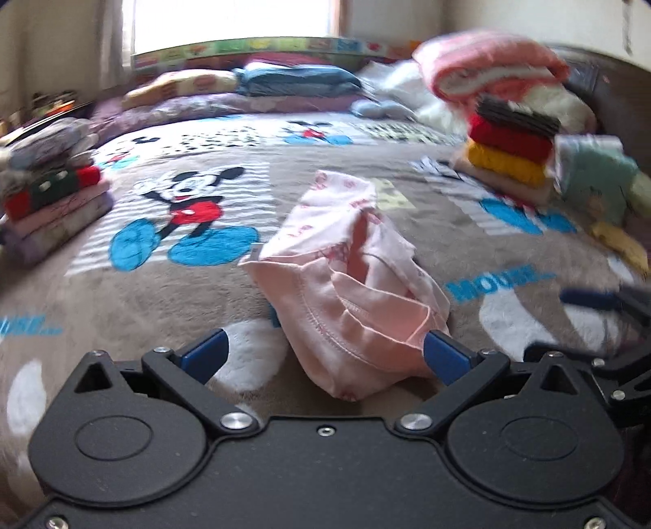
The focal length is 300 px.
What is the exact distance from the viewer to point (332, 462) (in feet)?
0.153

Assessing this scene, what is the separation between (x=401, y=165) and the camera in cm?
61.6

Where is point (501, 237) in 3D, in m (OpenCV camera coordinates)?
(0.258, -0.036, 0.395)

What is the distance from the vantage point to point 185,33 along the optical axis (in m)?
1.248

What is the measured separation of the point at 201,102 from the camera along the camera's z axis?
3.640 feet

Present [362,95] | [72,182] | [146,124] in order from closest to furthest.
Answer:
[72,182] < [146,124] < [362,95]

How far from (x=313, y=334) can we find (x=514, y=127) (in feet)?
1.884

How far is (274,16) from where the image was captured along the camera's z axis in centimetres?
135.8

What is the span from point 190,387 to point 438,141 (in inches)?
37.92

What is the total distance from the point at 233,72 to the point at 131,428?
1.569 metres

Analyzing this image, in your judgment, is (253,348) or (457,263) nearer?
(253,348)

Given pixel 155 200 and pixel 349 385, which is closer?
pixel 349 385

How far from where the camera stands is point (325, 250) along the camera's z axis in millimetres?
253

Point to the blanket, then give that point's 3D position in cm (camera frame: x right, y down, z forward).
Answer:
[122,293], at (-21.5, 3.3, 26.6)

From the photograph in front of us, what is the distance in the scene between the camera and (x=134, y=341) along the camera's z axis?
0.222m

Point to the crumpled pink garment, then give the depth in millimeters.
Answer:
(350, 285), 228 millimeters

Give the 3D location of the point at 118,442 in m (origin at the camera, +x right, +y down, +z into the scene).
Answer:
(-0.042, 0.036, 0.042)

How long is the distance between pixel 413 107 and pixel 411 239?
3.629ft

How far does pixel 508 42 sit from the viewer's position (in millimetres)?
740
